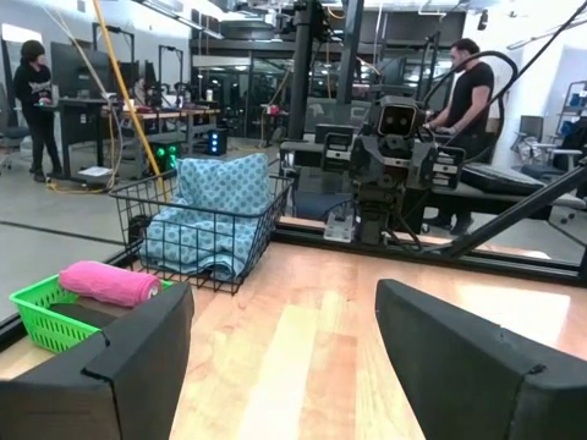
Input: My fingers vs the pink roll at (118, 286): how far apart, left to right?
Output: About 15.6 centimetres to the left, I think.
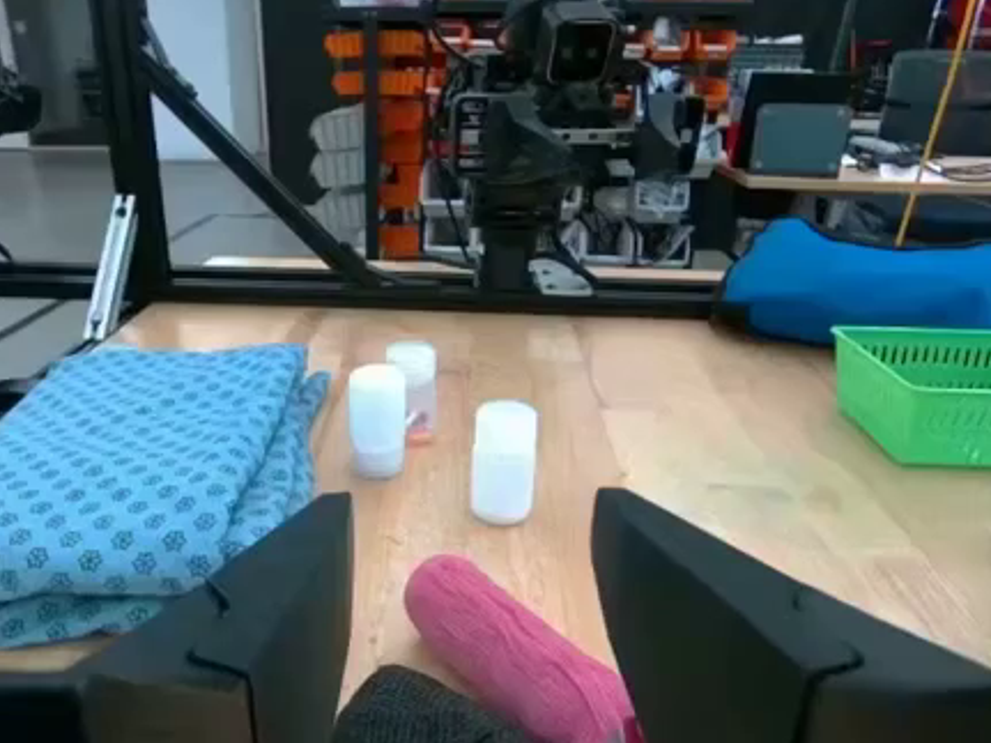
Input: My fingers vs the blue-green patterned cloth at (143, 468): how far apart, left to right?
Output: About 13.3 centimetres to the left, I think.
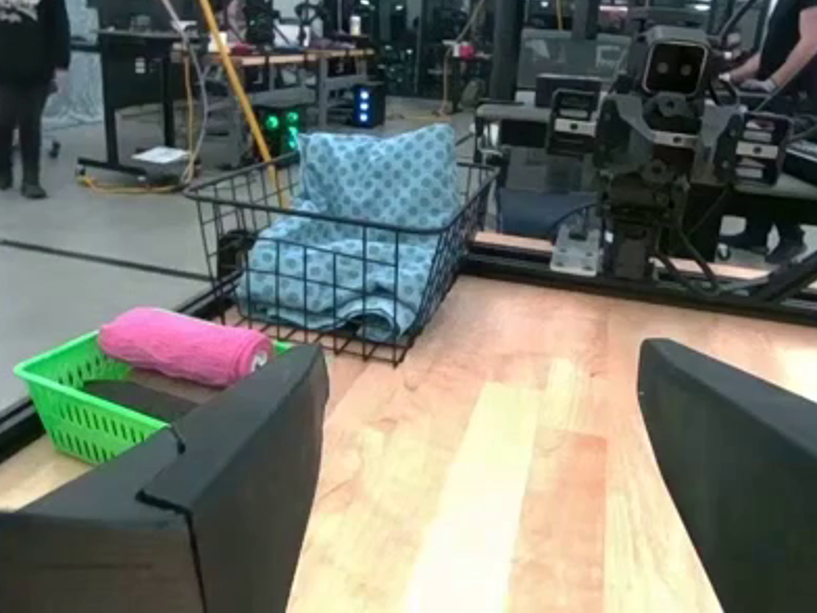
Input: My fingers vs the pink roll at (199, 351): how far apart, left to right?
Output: About 15.6 centimetres to the left, I think.
